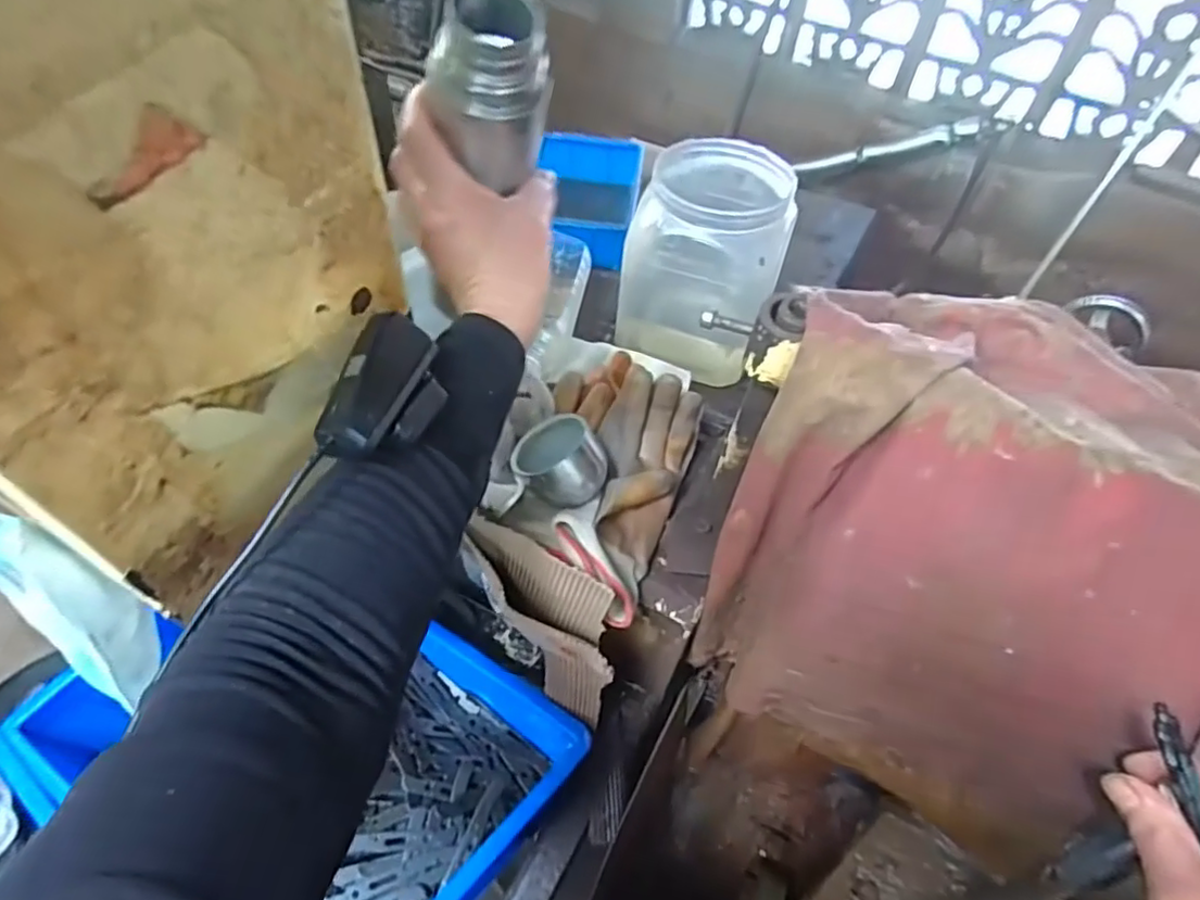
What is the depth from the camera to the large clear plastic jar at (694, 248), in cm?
62.0
